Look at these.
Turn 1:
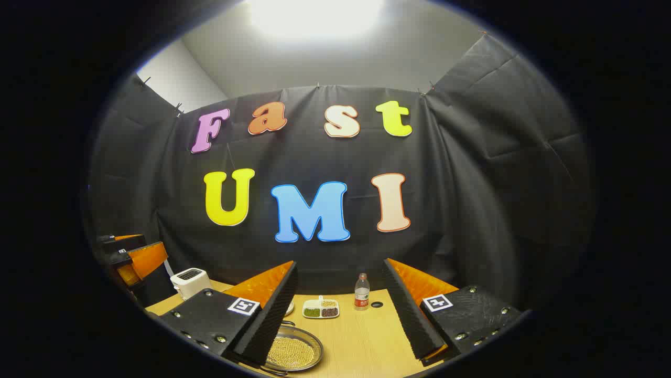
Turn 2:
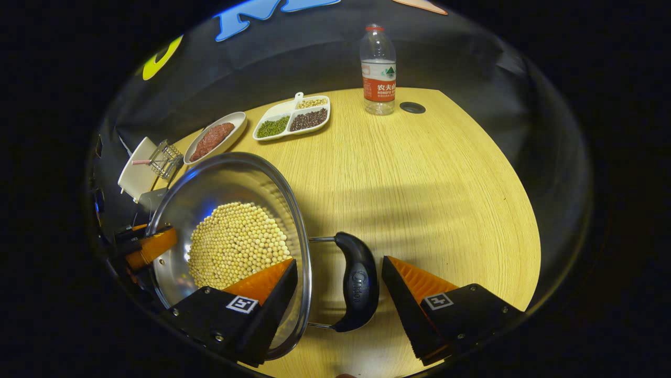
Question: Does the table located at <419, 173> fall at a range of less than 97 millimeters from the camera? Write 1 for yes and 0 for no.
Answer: 0

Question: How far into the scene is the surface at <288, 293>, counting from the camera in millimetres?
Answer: roughly 103 millimeters

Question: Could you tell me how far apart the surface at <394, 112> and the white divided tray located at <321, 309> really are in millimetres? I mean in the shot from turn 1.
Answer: roughly 1174 millimeters

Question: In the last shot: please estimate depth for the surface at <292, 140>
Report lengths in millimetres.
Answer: roughly 281 millimeters

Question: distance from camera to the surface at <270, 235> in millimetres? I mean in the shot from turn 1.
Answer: roughly 722 millimeters

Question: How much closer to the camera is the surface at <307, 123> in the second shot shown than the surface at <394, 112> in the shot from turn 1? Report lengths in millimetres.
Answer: 522 millimeters

